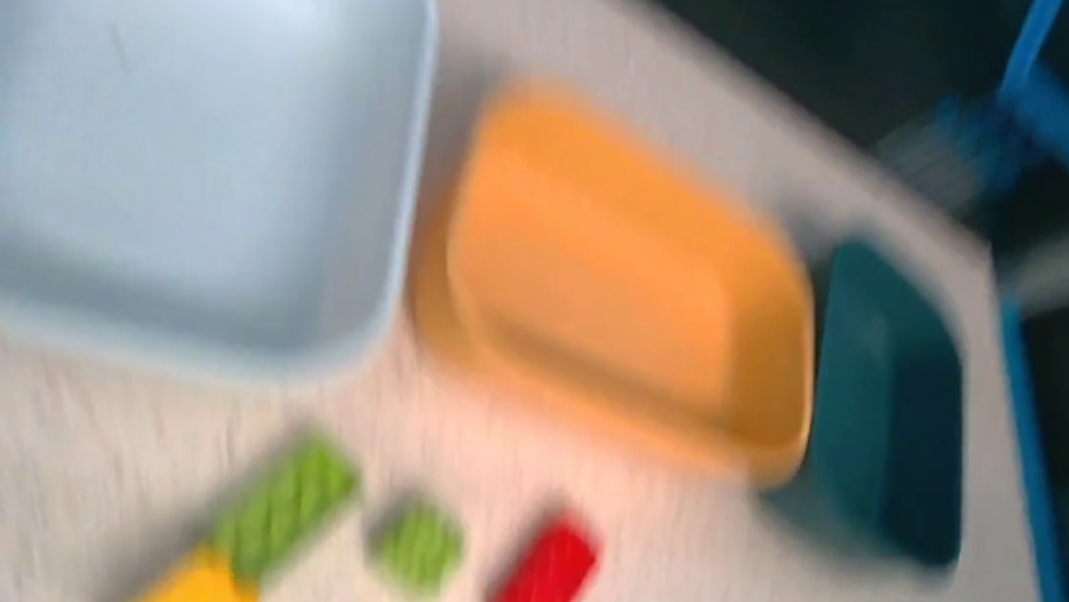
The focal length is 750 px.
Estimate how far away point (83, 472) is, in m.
0.278
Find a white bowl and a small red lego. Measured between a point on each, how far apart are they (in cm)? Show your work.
White bowl: at (210, 87), depth ~ 34.8 cm
Small red lego: at (543, 585), depth ~ 36.2 cm
Offset across the image ~ 28.3 cm
Depth offset = 36.2 - 34.8 = 1.4 cm
Distance = sqrt(offset across the image**2 + depth offset**2) = sqrt(28.3**2 + 1.4**2) = 28.3 cm
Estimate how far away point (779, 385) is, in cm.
46.9
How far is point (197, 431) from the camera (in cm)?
30.6
